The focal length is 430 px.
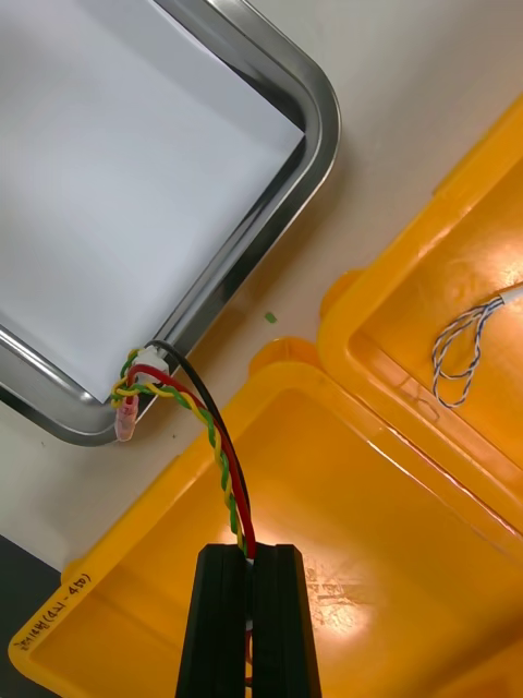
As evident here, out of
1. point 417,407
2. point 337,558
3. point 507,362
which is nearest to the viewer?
point 417,407

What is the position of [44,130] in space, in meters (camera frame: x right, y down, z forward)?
(-0.119, -0.125, 0.243)

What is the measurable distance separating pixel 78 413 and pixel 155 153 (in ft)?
0.558

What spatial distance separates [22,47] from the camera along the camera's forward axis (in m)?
0.230

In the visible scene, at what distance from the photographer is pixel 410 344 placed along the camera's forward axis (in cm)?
27.1

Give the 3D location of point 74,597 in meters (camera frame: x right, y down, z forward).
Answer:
(-0.114, 0.159, 0.272)

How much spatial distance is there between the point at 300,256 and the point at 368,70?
0.342 ft

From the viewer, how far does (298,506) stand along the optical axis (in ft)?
1.039

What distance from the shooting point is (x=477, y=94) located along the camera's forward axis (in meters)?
0.226

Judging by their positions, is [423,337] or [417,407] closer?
[417,407]

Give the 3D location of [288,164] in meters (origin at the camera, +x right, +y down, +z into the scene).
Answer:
(0.020, -0.101, 0.234)

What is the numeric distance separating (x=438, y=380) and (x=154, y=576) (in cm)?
27.1

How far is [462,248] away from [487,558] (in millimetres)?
236

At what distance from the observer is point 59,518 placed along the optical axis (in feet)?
1.121

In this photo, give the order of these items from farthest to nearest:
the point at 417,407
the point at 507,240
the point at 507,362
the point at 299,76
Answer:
the point at 507,362
the point at 507,240
the point at 417,407
the point at 299,76

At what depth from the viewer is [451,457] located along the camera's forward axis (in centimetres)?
22.2

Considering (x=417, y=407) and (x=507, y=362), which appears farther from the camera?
(x=507, y=362)

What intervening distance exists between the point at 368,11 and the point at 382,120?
0.052m

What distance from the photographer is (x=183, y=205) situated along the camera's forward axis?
0.824 ft

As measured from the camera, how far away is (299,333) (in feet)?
0.907

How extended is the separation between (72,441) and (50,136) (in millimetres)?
184

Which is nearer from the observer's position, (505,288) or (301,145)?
(301,145)

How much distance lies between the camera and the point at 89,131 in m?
0.242
